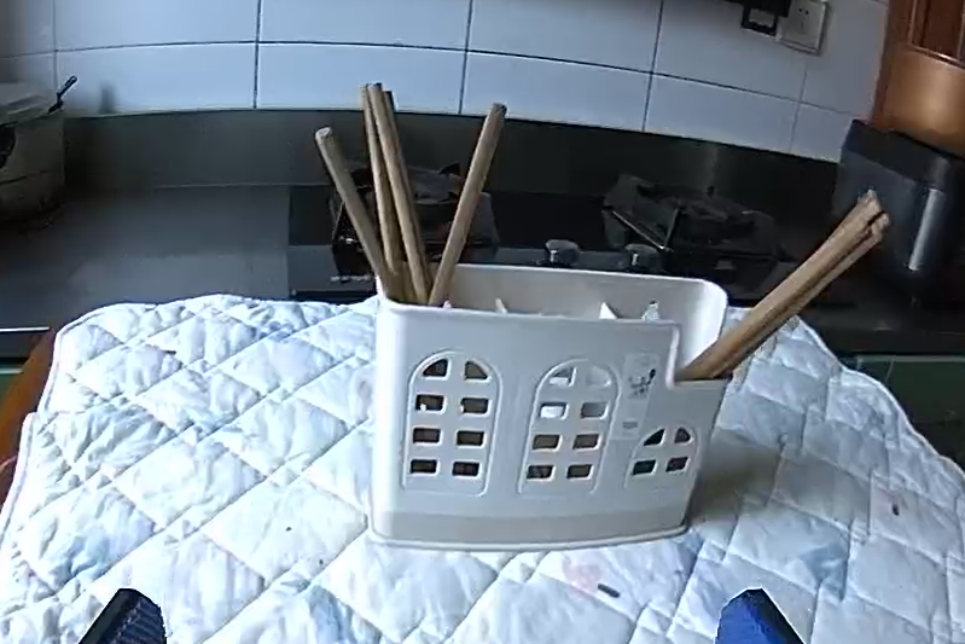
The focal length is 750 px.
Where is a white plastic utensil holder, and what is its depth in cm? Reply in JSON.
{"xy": [536, 416], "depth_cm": 36.9}
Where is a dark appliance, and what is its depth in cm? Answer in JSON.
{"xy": [952, 214], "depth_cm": 85.8}
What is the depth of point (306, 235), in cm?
89.2
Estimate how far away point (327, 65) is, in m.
1.058
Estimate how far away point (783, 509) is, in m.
0.460
